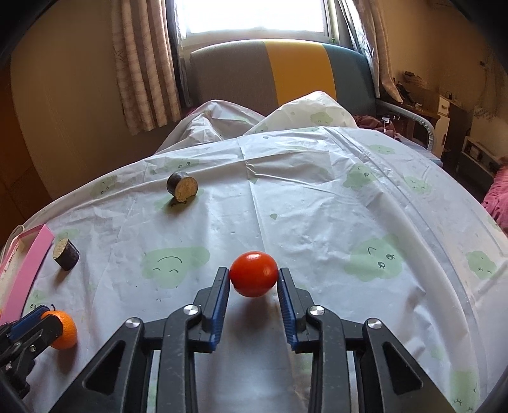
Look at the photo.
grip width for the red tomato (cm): 3
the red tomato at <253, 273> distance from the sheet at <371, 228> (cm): 13
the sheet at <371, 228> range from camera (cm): 16
